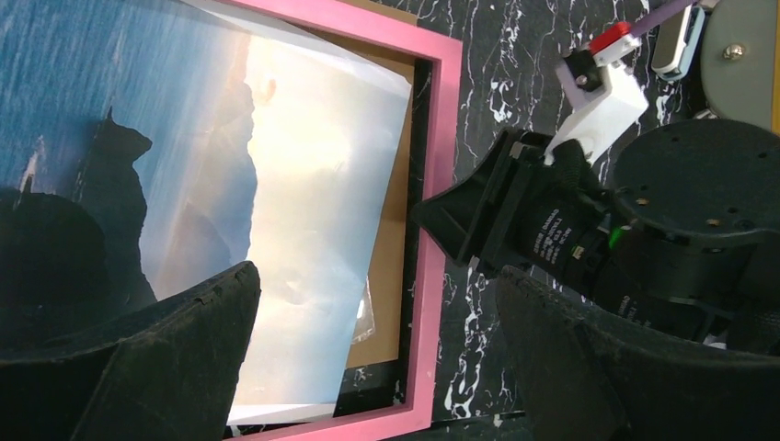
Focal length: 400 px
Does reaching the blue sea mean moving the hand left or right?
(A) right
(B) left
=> (B) left
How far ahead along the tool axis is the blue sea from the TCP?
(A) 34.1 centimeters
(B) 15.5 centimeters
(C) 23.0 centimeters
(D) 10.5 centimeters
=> (B) 15.5 centimeters
